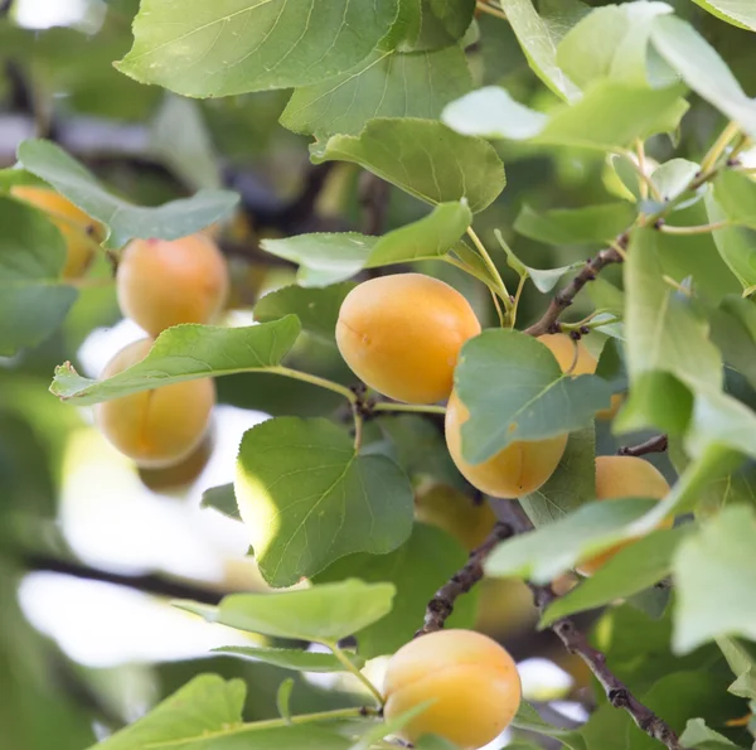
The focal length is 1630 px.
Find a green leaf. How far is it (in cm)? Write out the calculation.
Location: (187, 358)
Endpoints: (51, 391), (300, 328)
Span in the image = sqrt((300 - 51)^2 + (391 - 328)^2) = 257 px
Real span ≈ 8.3 cm
Distance = focal length * real span / span in the image = 1630 * 8.3 / 257 = 52.6 cm
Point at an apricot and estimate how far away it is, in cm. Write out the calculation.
Location: (405, 335)
Endpoints: (339, 317), (459, 351)
Span in the image = sqrt((459 - 339)^2 + (351 - 317)^2) = 125 px
Real span ≈ 3.9 cm
Distance = focal length * real span / span in the image = 1630 * 3.9 / 125 = 50.9 cm
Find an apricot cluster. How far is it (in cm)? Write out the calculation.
Location: (156, 309)
Endpoints: (156, 488), (174, 241)
Span in the image = sqrt((174 - 156)^2 + (488 - 241)^2) = 248 px
Real span ≈ 10.5 cm
Distance = focal length * real span / span in the image = 1630 * 10.5 / 248 = 69.0 cm
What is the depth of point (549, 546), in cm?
41.4
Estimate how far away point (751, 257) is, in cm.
50.2
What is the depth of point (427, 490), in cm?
73.4
